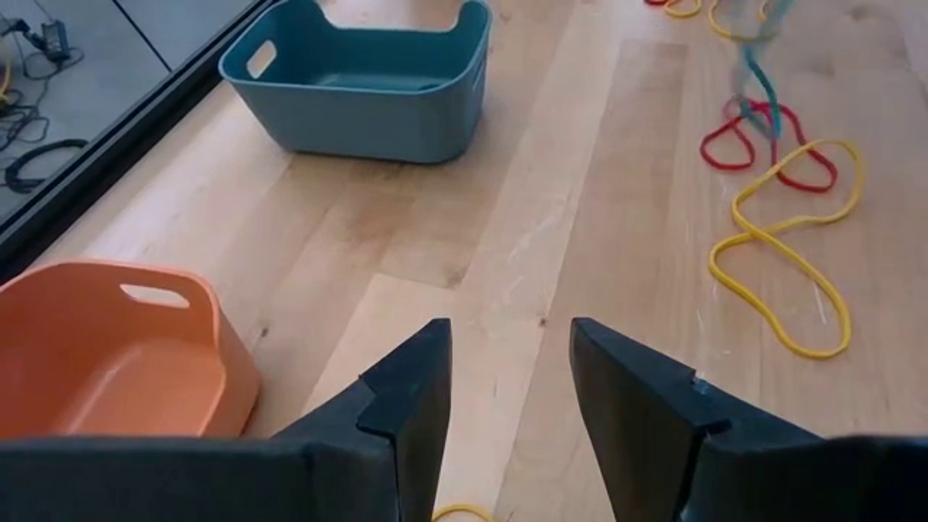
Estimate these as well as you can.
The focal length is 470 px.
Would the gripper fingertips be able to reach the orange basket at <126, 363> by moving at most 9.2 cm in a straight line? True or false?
False

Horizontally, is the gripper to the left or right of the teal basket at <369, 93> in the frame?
Right

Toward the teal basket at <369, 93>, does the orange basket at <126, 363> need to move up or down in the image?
Up

